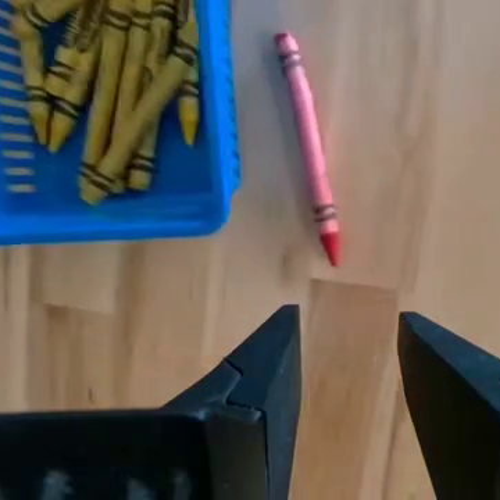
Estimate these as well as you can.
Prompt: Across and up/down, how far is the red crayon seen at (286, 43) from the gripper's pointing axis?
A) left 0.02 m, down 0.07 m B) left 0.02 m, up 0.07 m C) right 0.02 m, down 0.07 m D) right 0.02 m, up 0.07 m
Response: B)

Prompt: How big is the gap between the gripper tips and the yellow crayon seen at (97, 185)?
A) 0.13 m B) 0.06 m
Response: A)

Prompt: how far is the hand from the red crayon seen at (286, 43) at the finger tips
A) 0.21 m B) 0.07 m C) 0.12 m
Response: C)

